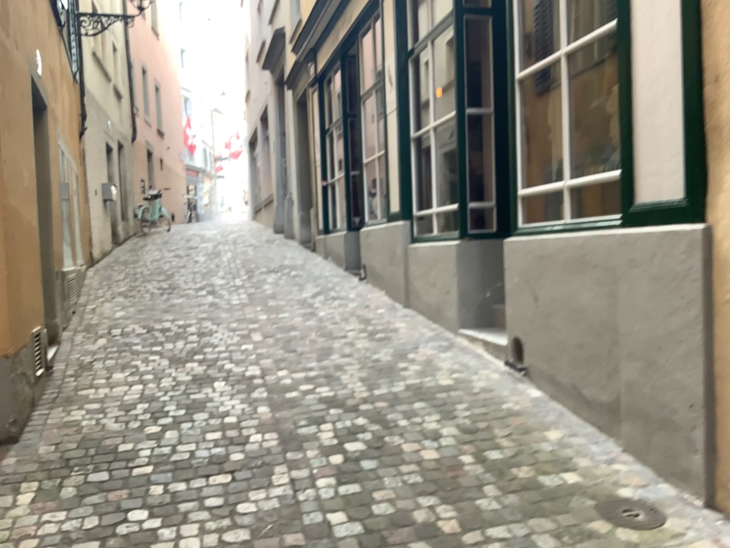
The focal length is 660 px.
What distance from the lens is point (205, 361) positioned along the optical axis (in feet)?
15.7

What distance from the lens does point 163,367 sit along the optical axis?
4.61 meters

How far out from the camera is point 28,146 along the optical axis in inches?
155

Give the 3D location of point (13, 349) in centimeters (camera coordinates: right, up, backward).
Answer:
(-203, -43, -379)

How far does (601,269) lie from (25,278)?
3.25 m

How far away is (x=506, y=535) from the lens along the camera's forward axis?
2.47m

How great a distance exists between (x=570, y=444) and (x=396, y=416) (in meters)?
0.93

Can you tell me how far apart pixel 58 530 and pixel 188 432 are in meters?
0.97

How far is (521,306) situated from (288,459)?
1875 millimetres

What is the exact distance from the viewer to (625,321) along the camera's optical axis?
3.15 meters

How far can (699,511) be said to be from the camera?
2.64 m

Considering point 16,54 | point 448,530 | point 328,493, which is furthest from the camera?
point 16,54

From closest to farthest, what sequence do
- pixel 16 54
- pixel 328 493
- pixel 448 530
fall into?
1. pixel 448 530
2. pixel 328 493
3. pixel 16 54

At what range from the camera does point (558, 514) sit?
103 inches

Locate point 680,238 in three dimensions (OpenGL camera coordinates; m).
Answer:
(1.31, 0.15, -2.75)

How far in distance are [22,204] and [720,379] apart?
3.74 meters

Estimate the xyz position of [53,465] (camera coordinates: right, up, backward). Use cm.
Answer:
(-149, -91, -313)

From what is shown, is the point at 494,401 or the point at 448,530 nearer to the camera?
the point at 448,530

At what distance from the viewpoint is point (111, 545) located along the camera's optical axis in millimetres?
2469

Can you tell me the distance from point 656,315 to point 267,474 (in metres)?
1.89

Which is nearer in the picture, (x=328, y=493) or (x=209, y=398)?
(x=328, y=493)

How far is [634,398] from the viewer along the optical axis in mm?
3089
